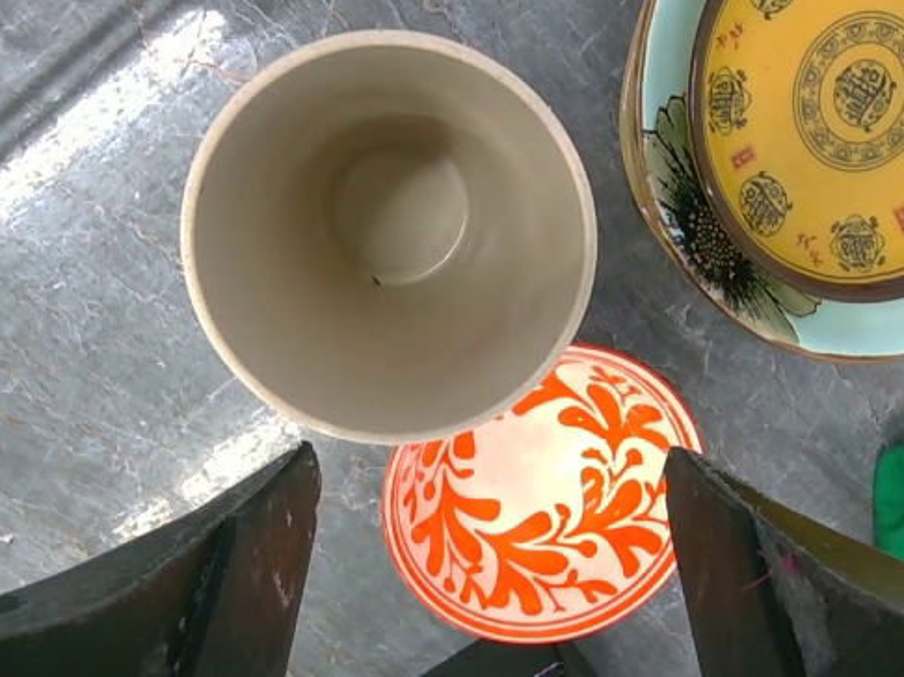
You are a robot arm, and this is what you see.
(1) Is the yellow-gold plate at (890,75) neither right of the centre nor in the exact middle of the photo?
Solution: No.
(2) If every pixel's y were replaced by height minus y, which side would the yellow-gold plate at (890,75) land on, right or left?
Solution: Right.
